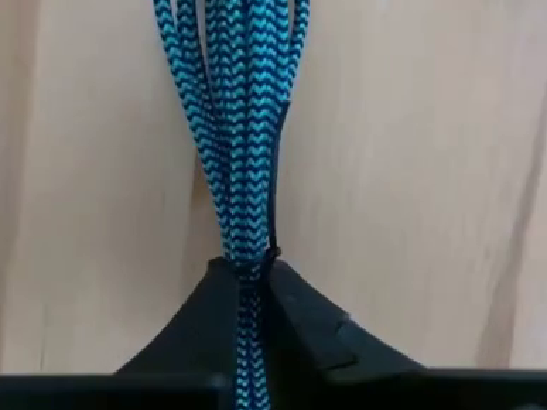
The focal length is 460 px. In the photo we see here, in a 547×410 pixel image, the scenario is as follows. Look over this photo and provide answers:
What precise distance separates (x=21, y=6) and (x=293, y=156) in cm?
7.6

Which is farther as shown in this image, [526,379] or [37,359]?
[37,359]

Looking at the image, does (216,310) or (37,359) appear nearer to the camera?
(216,310)

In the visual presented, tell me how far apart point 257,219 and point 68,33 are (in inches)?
2.51

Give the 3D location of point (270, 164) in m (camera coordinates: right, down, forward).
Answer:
(-0.001, -0.009, 0.102)

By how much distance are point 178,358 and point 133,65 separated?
76 millimetres

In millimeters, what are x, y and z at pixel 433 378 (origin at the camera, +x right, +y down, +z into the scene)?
(13, 14, 40)

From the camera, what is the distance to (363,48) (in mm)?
119

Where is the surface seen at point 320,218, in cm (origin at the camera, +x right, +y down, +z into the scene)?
(1.2, 0.3, 12.3)

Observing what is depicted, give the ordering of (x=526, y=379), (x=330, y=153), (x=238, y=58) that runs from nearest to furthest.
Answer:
(x=526, y=379) → (x=238, y=58) → (x=330, y=153)

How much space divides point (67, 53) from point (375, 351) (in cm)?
9.3

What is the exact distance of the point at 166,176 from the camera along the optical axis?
11.3 centimetres

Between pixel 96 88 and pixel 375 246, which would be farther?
pixel 375 246

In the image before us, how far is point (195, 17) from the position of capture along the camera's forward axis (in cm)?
10.0

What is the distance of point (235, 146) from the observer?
10.0 cm

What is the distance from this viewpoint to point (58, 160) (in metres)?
0.106

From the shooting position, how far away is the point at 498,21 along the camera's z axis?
4.93 inches

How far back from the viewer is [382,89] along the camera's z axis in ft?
0.398

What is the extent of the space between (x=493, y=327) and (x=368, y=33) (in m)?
0.088

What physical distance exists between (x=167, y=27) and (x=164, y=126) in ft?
0.078

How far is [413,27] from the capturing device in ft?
0.396

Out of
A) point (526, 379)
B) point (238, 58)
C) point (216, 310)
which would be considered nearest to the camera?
point (526, 379)

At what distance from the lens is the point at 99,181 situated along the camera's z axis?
4.30 inches
